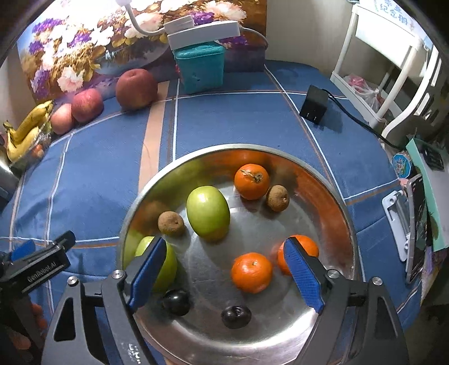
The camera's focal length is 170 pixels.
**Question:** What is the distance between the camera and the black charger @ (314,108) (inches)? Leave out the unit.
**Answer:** 8.6

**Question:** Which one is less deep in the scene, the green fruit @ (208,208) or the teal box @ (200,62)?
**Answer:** green fruit

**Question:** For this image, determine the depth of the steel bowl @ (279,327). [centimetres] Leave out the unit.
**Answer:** 12.8

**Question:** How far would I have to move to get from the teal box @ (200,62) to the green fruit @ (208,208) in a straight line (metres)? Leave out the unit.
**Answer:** 0.229

